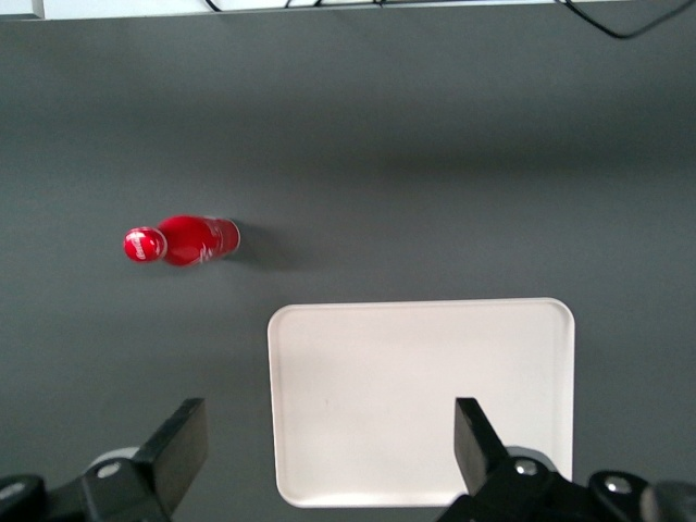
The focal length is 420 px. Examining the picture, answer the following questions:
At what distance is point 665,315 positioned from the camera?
0.511 meters

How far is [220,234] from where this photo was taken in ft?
1.491

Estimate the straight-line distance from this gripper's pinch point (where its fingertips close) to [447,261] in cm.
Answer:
38.2

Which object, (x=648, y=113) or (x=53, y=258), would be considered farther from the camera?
(x=53, y=258)

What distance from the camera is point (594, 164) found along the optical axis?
19.58 inches

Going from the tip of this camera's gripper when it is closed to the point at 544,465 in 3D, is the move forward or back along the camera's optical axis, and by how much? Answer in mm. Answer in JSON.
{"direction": "back", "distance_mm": 59}

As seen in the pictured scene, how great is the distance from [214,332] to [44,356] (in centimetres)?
23.0

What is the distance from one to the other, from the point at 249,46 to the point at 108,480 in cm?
51.0

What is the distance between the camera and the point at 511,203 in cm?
50.4

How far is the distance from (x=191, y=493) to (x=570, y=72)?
0.709 m

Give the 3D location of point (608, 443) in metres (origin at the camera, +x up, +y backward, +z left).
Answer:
(-0.231, -0.527, -0.324)

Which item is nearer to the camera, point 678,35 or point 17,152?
point 678,35

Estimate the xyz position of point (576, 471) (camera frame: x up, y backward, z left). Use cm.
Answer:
(-26.9, -53.0, -28.6)

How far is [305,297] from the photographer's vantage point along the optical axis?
1.710ft

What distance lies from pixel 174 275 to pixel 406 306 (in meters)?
0.292

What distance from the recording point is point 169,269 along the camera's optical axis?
52.3 cm

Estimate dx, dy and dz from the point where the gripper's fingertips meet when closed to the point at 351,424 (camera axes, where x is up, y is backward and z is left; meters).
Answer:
(-0.154, -0.378, -0.008)

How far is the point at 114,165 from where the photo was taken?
514 millimetres

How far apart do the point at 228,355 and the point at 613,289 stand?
485 mm

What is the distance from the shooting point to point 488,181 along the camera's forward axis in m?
0.502

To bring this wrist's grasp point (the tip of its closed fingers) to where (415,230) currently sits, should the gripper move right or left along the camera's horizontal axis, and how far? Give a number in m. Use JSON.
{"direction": "right", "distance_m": 0.086}

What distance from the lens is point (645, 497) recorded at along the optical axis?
0.083 m

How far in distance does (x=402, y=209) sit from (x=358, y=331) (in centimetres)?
16.0

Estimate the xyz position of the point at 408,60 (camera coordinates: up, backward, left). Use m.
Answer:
(0.238, -0.492, -0.065)
